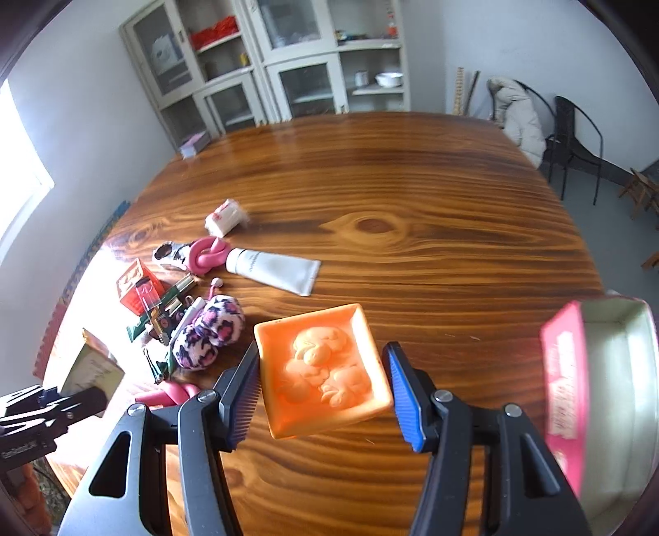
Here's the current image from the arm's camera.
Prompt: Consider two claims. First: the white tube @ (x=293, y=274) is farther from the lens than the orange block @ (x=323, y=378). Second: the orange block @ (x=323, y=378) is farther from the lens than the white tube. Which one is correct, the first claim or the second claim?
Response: the first claim

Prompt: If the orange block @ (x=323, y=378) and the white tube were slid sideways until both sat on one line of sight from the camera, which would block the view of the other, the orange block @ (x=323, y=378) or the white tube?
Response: the orange block

